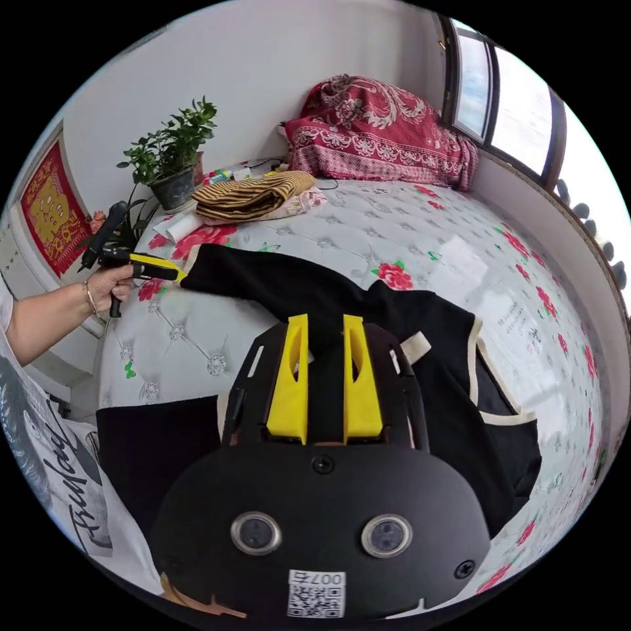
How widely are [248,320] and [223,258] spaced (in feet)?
0.409

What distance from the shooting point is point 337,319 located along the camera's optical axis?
0.240 meters

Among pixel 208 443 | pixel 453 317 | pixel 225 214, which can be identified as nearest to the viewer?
pixel 208 443

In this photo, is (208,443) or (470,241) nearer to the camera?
(208,443)

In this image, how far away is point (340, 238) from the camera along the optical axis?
0.363 meters

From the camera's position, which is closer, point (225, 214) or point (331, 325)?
point (331, 325)

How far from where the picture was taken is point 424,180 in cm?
67.1

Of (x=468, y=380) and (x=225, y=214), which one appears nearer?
(x=468, y=380)

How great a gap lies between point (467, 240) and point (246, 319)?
62.2 cm

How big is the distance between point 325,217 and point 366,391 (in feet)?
1.442

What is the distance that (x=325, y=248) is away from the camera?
1.127 feet

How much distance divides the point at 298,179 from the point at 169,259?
0.352 metres

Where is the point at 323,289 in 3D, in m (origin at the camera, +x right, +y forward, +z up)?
(0.014, 0.261, 0.047)

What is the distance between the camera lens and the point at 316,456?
47mm

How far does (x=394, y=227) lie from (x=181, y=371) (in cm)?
51.9

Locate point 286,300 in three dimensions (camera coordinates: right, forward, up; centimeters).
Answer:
(-3.6, 25.4, 3.0)

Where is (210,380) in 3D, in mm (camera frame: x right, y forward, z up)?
(-130, 210, -74)

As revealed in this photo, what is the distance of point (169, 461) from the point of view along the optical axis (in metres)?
0.141

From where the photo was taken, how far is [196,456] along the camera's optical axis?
150mm

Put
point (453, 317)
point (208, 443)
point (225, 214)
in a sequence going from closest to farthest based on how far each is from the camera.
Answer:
1. point (208, 443)
2. point (453, 317)
3. point (225, 214)

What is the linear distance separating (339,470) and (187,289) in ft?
1.174

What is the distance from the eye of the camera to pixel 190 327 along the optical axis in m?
0.250

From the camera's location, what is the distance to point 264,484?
39mm
